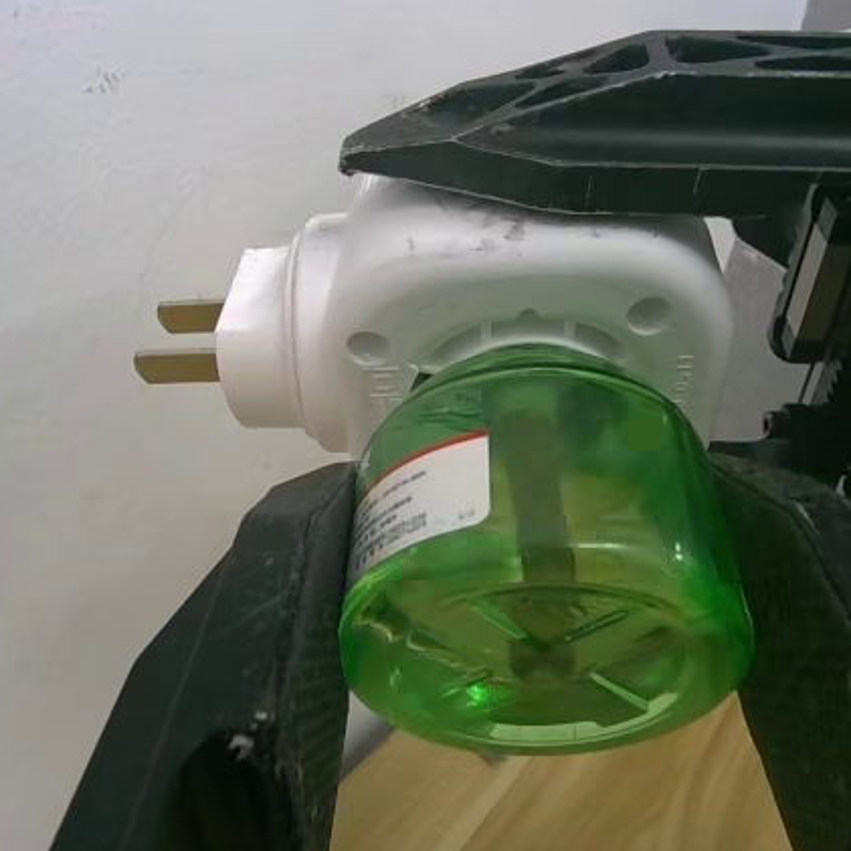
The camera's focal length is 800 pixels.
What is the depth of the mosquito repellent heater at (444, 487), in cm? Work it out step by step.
Physical size ≈ 6.3 cm
Edges: (424, 189), (462, 746)
Apparent size = √((462 - 424)² + (746 - 189)²) = 558 px
Distance = focal length × physical size / apparent size = 800 × 6.3 / 558 = 9.0 cm
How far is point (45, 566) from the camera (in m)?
0.164
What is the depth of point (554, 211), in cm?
9.0
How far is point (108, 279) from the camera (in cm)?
15.7
